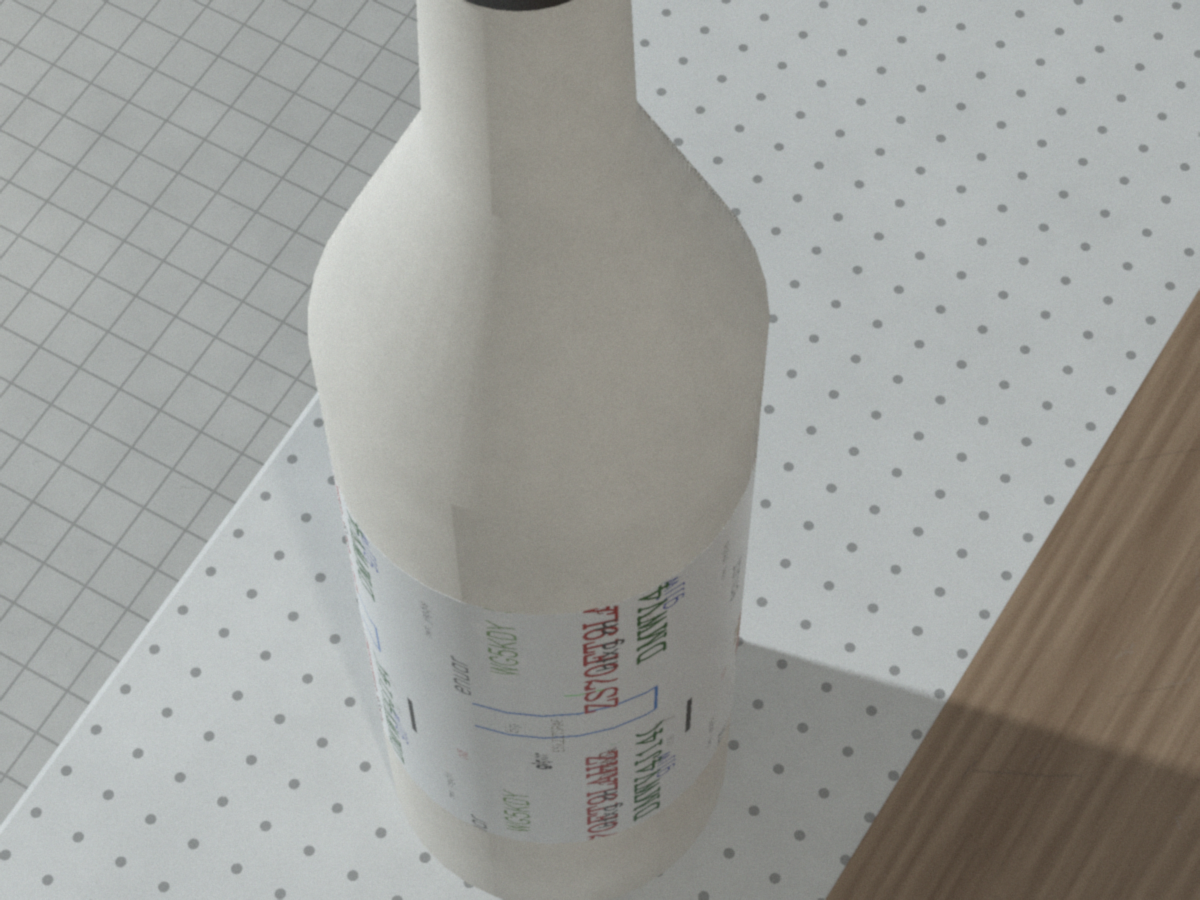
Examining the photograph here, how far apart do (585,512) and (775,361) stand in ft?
0.77

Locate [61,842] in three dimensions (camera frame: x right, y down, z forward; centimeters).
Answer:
(-11.9, 8.7, 58.9)

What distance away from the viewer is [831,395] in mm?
643

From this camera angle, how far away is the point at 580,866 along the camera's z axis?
0.56 metres

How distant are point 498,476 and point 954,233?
27.9 cm

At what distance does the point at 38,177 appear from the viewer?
161.7 centimetres

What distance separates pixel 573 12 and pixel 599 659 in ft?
0.50

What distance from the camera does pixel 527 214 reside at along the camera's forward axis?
1.256 feet

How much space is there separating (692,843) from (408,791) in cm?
6.6

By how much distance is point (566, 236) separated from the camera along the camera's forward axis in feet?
1.27

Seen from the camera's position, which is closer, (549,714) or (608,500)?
(608,500)

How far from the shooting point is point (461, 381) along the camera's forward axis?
0.40 m

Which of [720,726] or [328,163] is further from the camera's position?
[328,163]

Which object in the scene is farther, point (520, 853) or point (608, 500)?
point (520, 853)

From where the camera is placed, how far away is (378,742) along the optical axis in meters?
0.60

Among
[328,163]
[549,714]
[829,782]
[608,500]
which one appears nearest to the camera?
[608,500]

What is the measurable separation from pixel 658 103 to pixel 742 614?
147 mm

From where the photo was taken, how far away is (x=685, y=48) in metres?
0.69

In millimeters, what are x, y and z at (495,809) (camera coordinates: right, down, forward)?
(-21, 72, 534)

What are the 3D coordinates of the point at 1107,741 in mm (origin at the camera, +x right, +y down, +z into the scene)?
(115, 66, 599)

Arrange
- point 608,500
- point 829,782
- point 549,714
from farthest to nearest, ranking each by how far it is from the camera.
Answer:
point 829,782
point 549,714
point 608,500

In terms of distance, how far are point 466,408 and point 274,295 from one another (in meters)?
1.18

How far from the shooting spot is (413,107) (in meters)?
1.64
